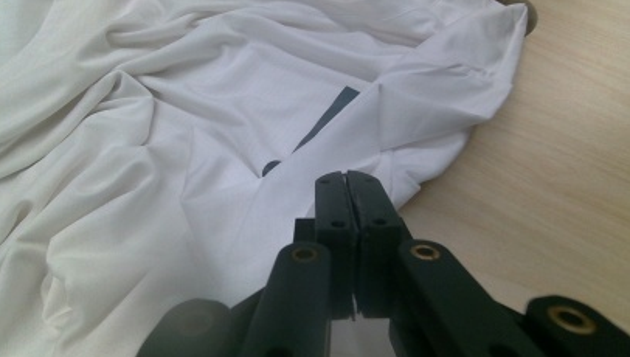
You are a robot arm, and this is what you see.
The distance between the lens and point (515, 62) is 17.9 cm.
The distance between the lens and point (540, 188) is 16.3 cm.
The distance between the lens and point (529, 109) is 18.0 cm.
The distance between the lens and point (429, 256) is 7.2 cm.
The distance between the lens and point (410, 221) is 16.1 cm.
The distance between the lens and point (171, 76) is 20.4 cm.
